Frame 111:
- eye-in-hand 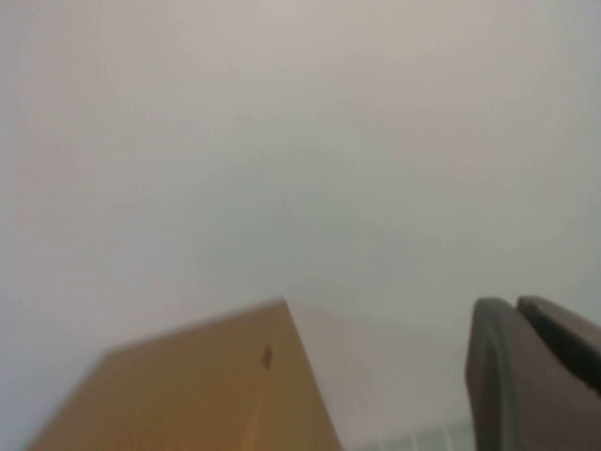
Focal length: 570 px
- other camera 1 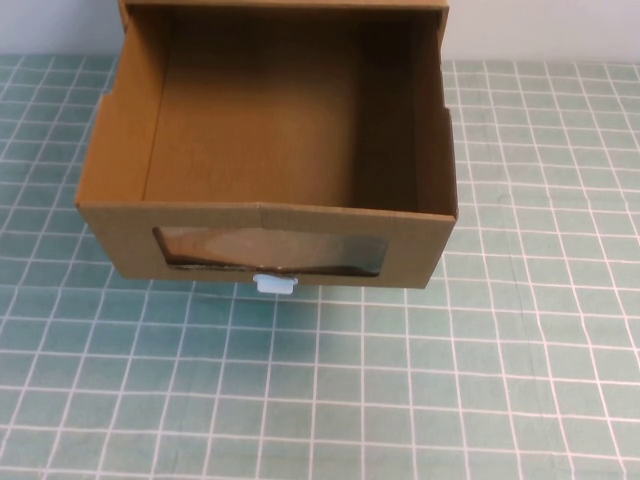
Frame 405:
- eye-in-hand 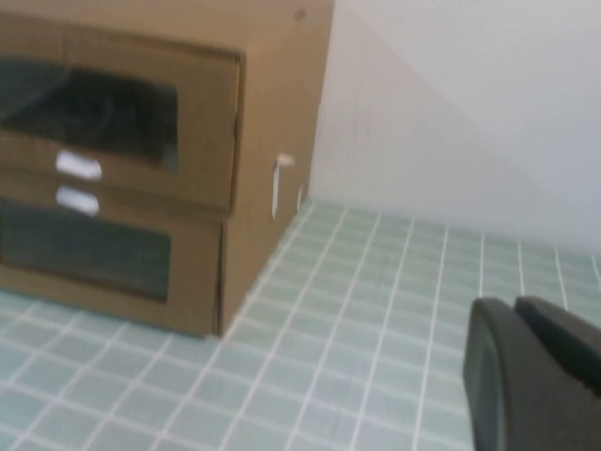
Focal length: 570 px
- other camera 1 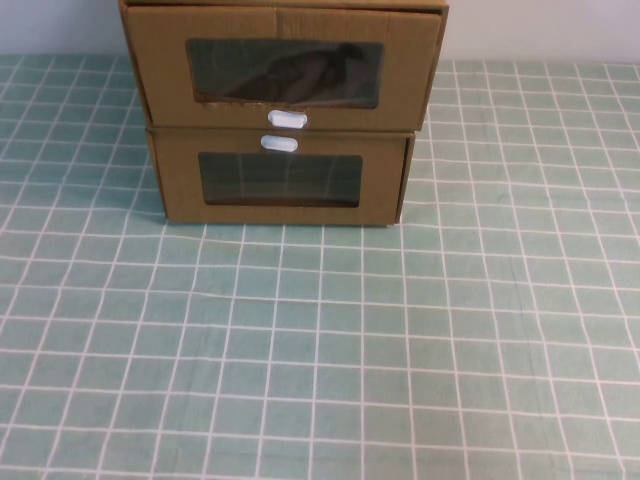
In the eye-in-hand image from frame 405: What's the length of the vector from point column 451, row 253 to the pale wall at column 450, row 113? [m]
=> 0.184
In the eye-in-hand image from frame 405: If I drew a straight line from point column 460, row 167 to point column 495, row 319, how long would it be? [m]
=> 0.707
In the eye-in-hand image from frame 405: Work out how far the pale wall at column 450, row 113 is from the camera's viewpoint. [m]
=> 0.742
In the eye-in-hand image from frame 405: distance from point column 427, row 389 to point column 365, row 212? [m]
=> 0.354
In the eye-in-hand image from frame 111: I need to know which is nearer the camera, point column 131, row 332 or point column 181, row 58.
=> point column 181, row 58
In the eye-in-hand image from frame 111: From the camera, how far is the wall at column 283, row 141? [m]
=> 0.639
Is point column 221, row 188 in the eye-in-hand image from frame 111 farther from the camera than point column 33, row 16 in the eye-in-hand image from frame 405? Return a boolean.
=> True
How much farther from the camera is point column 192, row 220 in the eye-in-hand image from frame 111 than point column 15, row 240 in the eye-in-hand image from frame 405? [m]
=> 0.106
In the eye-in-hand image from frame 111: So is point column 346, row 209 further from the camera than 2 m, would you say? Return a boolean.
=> False
